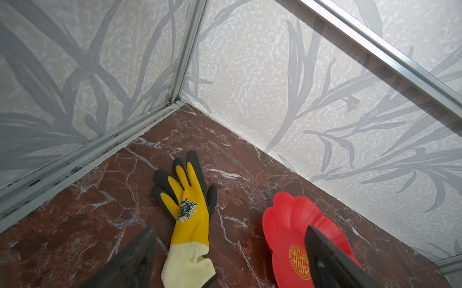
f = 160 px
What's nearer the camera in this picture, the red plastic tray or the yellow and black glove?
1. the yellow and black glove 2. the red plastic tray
1
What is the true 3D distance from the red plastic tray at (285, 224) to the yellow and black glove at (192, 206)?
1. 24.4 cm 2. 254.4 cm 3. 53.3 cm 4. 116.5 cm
1
